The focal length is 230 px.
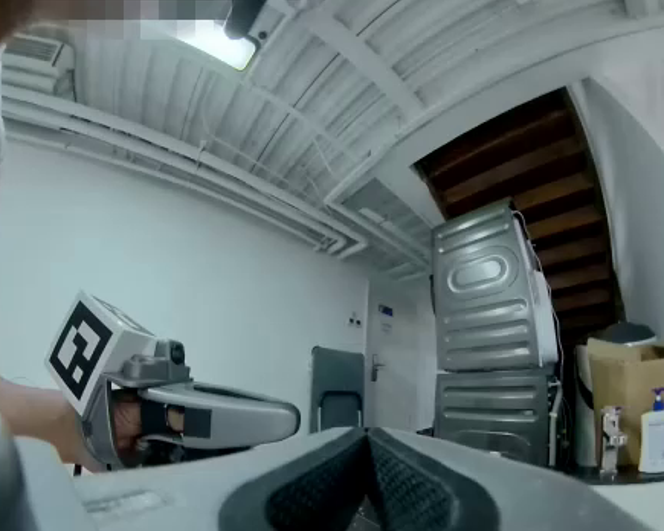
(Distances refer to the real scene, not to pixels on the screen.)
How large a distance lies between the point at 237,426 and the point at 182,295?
2.122 metres

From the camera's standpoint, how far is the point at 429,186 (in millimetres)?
1873

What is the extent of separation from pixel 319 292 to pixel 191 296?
1315mm

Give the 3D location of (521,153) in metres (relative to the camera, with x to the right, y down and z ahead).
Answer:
(1.423, -0.958, 1.404)

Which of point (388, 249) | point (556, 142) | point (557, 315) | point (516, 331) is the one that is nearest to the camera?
point (516, 331)

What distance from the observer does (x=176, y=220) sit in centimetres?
202.4

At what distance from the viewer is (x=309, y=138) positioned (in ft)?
6.456

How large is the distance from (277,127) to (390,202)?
4.343 ft

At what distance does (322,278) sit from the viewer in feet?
8.941

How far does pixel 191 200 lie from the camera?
216.5 cm

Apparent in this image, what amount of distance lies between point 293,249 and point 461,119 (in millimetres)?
2008

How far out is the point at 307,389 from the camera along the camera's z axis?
6.857 feet

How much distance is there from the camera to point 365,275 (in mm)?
3164

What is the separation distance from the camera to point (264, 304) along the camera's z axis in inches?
87.02

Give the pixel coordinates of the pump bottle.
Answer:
(658, 438)

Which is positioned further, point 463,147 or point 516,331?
point 463,147

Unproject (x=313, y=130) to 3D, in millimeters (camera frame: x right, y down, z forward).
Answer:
(-168, -1090, 1799)

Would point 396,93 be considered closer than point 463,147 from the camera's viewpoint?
Yes
